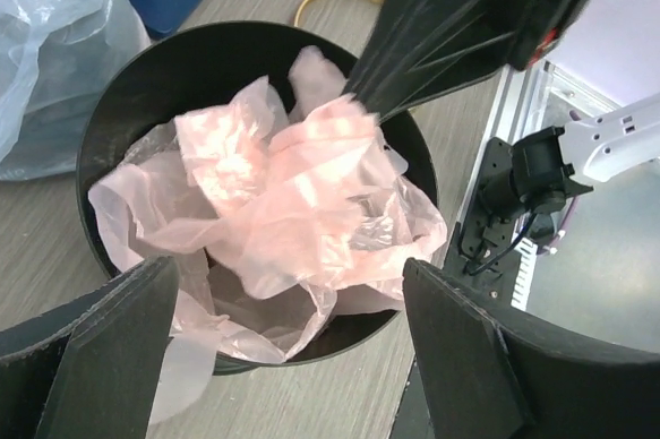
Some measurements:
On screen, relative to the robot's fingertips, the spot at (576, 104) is higher.
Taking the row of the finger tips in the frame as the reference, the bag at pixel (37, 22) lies above it.
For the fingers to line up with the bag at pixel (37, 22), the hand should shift 16.4 centimeters left.
